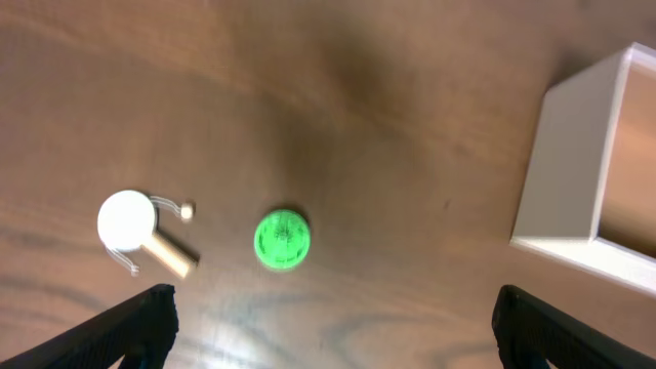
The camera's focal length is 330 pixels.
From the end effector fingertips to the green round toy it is 21.9 cm.
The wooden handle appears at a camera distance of 30.4 cm.
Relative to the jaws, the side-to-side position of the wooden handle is 15.7 cm to the left.
